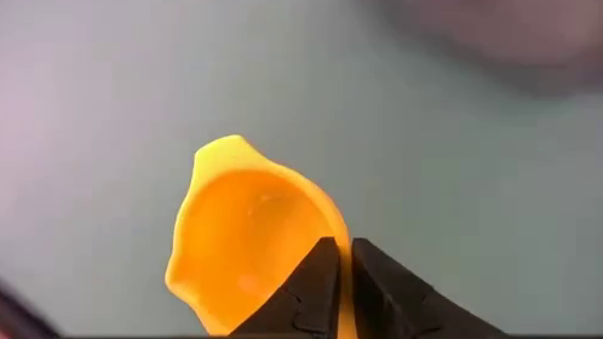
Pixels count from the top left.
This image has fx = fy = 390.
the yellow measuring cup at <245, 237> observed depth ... 12.7 cm
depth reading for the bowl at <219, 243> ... 12.5 cm
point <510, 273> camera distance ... 18.1 cm
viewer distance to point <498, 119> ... 18.2 cm
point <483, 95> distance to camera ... 18.4 cm
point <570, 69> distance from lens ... 17.4 cm
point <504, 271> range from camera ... 18.2 cm
